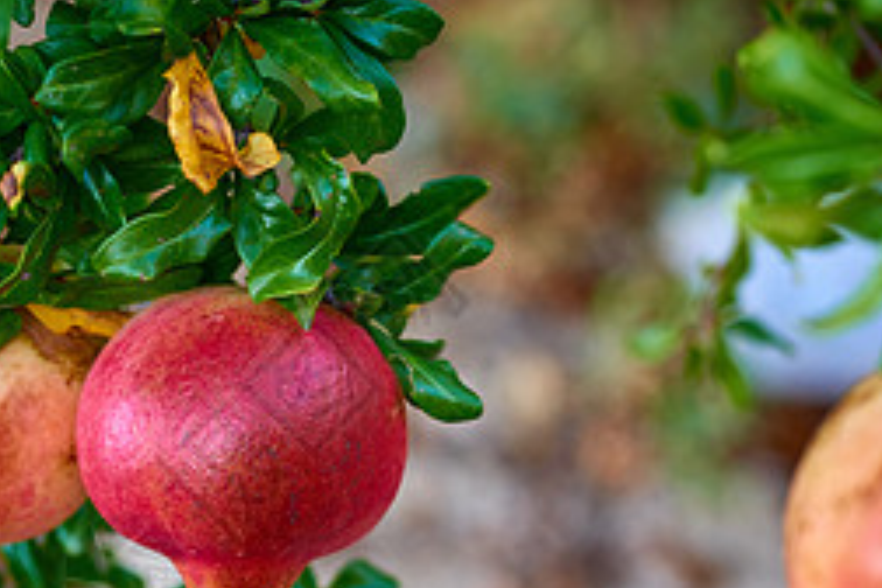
[INFO] object width the ripe pomegranate fruit @ (239, 446): 76 millimeters
[INFO] sensor-to-ripe pomegranate fruit @ (239, 446) distance: 429 millimeters
[INFO] 3D dist the green leaf @ (813, 85) to the ripe pomegranate fruit @ (239, 446): 157 millimeters
